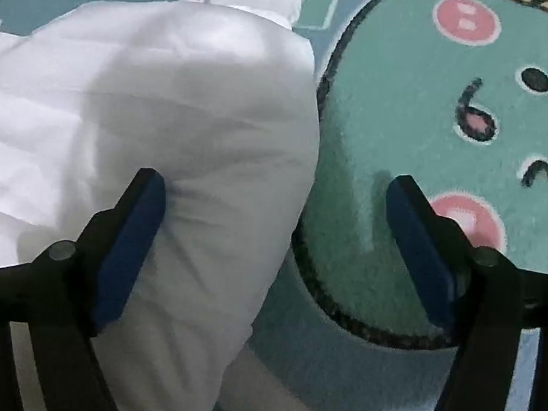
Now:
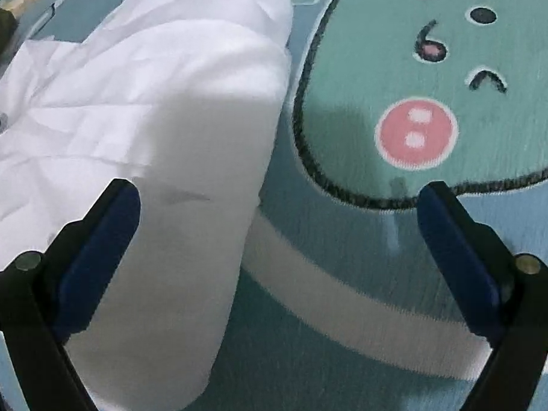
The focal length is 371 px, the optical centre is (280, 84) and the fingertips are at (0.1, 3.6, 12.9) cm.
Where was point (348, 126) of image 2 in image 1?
[366, 225]
